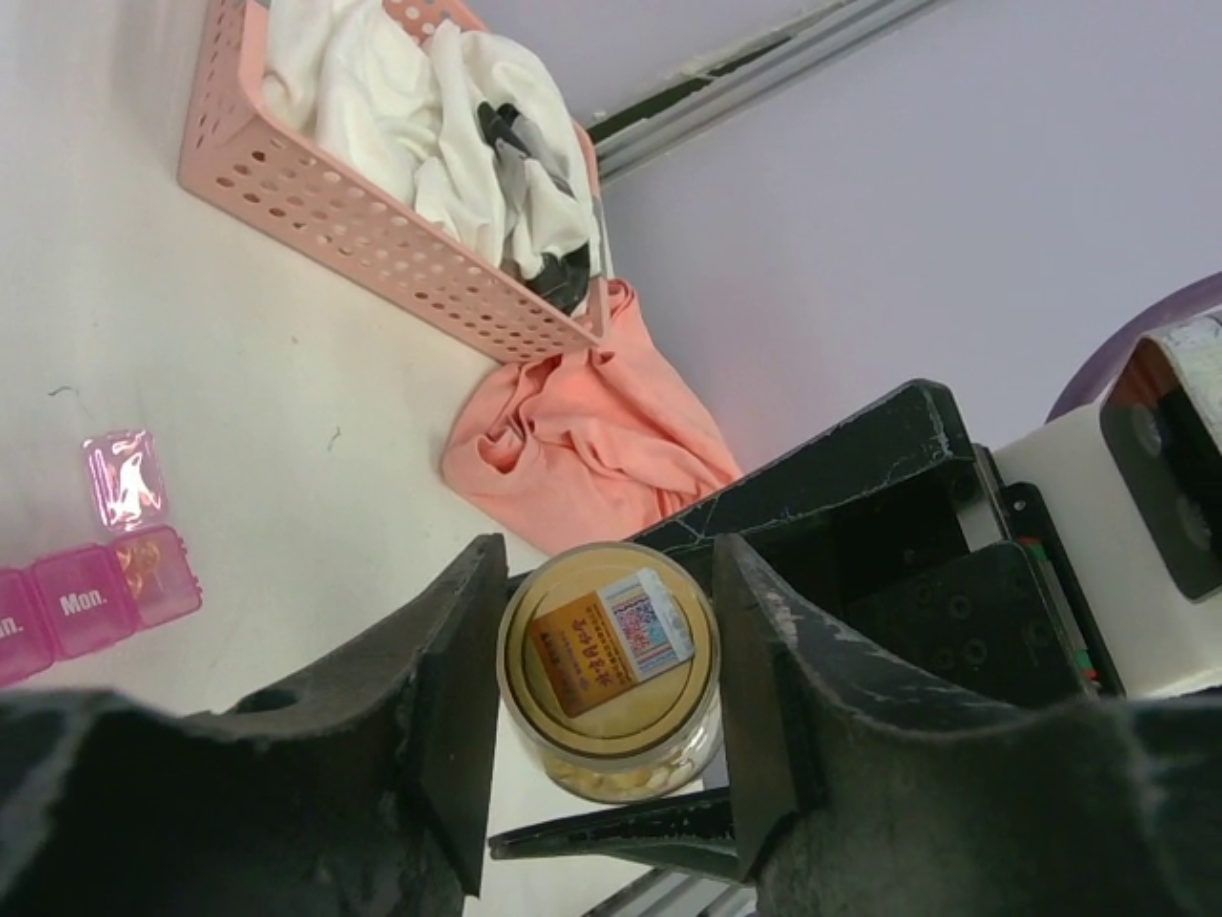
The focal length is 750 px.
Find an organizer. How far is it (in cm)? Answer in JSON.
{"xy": [252, 167], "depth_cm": 36.9}
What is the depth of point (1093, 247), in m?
0.616
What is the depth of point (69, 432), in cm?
30.9
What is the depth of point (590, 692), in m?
0.125
